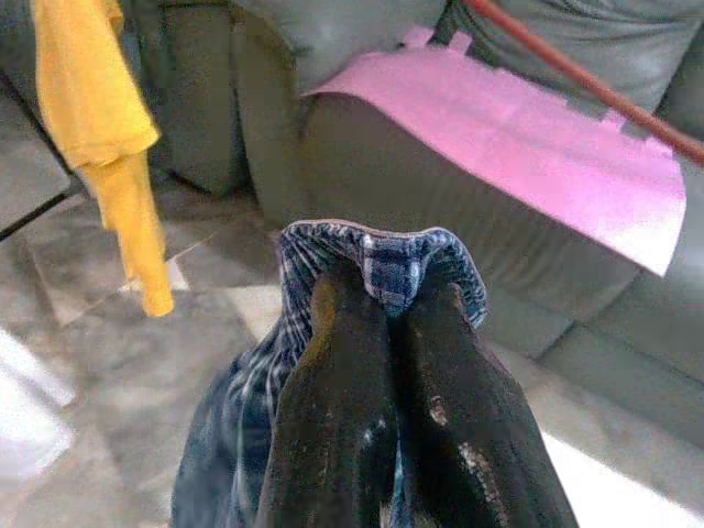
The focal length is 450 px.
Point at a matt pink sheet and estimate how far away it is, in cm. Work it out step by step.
Location: (528, 131)
Edges: (367, 54), (682, 220)
Span in the image = √((682 − 367)² + (220 − 54)²) = 356 px
Actual span ≈ 51.4 cm
Depth = focal length × actual span / span in the image = 450 × 51.4 / 356 = 65.0 cm
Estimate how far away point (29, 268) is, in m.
0.904
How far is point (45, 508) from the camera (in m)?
0.653
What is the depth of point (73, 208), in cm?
101.6
